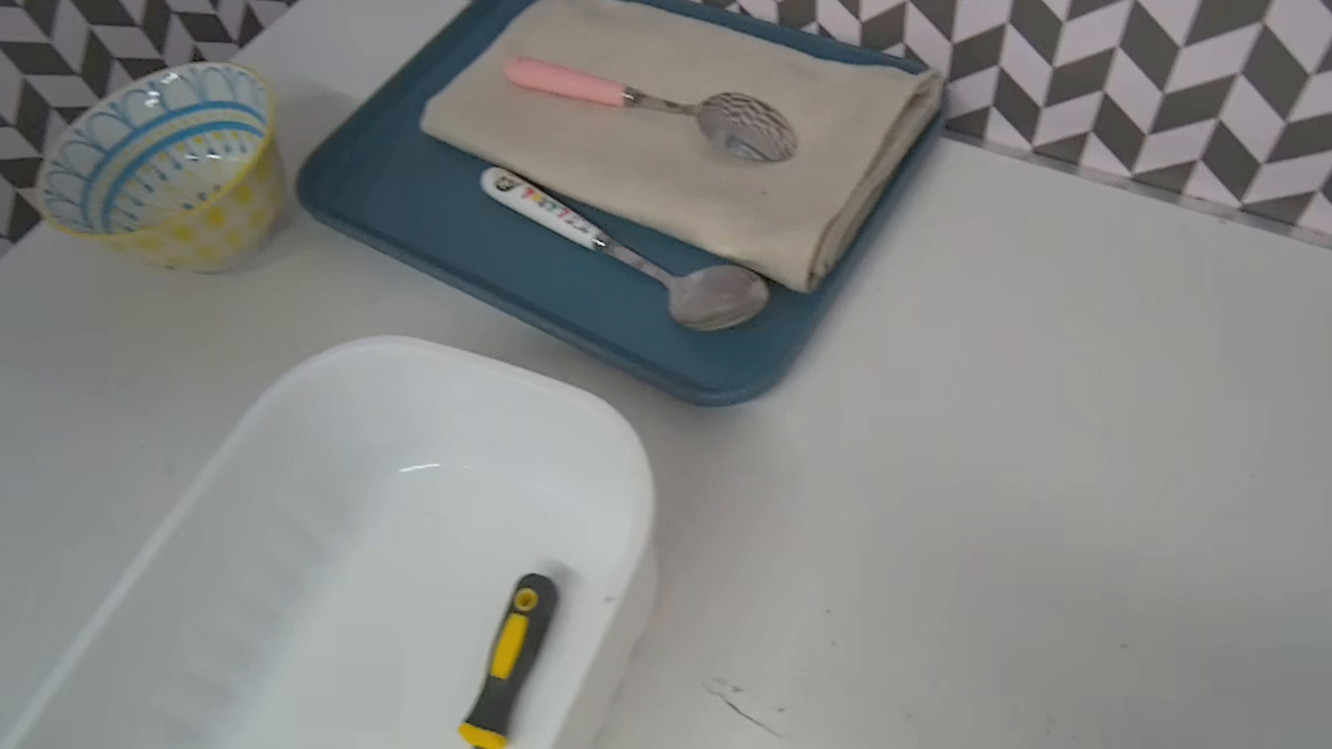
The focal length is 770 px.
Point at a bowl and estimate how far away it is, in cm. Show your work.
Position in the image: (161, 181)
Opposite edges: (34, 194), (277, 154)
Size in pixels = √((277 − 34)² + (194 − 154)²) = 246 px
True size ≈ 13.5 cm
Depth = focal length × true size / size in pixels = 770 × 13.5 / 246 = 42.3 cm
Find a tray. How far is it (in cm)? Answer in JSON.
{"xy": [390, 186], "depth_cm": 41.9}
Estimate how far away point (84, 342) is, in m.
0.404
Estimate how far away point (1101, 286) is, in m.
0.343
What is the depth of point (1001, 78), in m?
0.361
